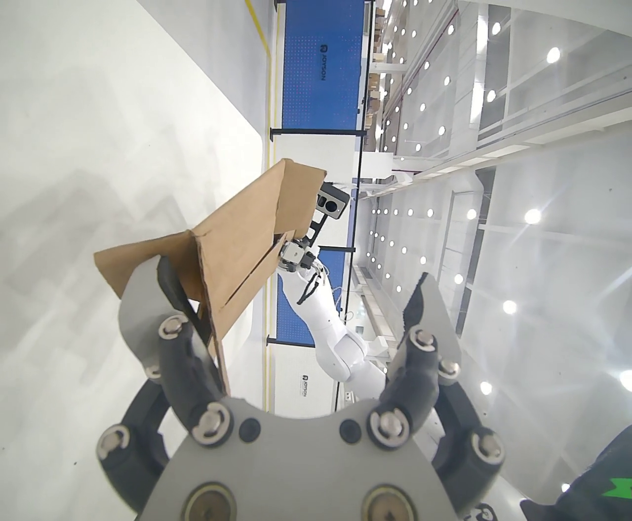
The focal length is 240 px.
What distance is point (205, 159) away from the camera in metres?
0.374

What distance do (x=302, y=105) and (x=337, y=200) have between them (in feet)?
9.997

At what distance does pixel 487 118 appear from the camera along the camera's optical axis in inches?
149.26

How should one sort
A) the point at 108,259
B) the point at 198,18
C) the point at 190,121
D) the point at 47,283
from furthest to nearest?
the point at 198,18 → the point at 190,121 → the point at 47,283 → the point at 108,259

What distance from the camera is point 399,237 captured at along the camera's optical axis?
21.976 feet

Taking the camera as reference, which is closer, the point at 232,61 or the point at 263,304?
the point at 232,61

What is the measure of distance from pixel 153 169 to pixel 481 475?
34.3 cm

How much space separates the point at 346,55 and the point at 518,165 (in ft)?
10.484

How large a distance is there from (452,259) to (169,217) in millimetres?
5703

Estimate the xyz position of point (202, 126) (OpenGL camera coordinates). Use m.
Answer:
(-0.151, 0.211, -0.351)

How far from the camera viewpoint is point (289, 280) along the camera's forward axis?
0.437m

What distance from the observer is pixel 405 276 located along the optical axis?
628.3 cm

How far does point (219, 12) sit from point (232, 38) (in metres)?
0.256

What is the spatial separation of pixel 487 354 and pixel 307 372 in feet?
10.678

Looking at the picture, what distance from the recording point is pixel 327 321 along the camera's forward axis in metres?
0.518

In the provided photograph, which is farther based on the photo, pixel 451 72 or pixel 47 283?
pixel 451 72

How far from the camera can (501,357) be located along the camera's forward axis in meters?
3.770

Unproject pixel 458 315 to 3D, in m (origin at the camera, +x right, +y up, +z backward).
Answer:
(3.227, -1.037, -4.770)

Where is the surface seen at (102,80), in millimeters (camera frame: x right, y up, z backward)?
(-171, 159, -185)

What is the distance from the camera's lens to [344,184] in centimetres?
292.0

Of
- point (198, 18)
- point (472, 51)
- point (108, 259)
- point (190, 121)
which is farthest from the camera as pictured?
point (472, 51)

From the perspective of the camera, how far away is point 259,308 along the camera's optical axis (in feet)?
10.101

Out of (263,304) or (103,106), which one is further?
(263,304)
